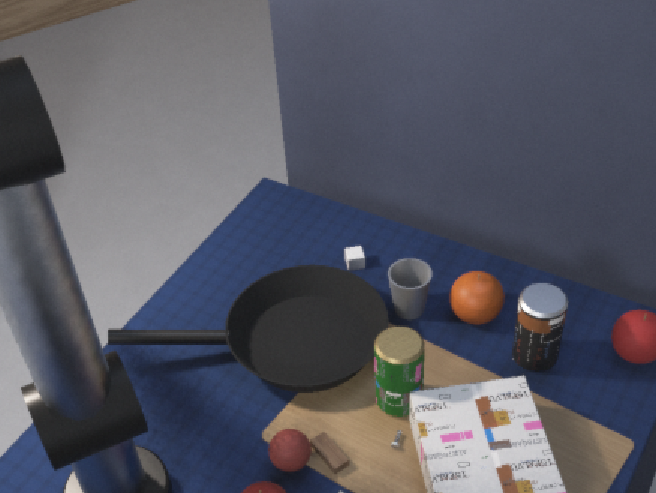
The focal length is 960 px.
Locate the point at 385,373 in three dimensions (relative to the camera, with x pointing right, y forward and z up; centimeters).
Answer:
(7.6, 126.7, -16.9)

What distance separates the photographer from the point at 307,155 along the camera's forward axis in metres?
1.77

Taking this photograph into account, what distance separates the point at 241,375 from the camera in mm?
1399

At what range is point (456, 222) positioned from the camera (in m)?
1.68

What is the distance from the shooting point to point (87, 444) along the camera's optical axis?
1.08m

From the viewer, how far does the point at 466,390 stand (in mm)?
1277

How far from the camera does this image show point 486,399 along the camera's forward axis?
1265 millimetres

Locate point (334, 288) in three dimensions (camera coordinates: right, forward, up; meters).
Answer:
(0.010, 1.490, -0.065)

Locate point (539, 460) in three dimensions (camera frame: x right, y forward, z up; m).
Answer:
(0.266, 1.190, -0.268)

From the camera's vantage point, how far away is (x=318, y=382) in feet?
4.50

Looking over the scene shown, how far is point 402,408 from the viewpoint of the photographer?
1.31 m

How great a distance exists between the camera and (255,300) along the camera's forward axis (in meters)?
1.47
